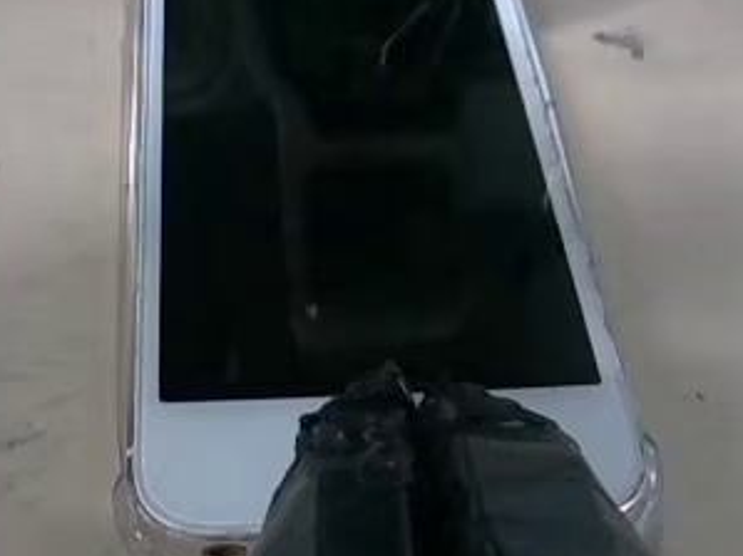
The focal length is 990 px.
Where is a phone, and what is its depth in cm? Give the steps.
Location: (294, 18)
Edge pixels: (125, 228), (568, 181)
Apparent size = sqrt((568 - 125)^2 + (228 - 181)^2) = 445 px
Real size ≈ 5.7 cm
Distance from the camera = focal length * real size / apparent size = 990 * 5.7 / 445 = 12.7 cm
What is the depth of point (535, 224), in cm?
12.3
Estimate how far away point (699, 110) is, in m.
0.14
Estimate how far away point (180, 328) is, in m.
0.11
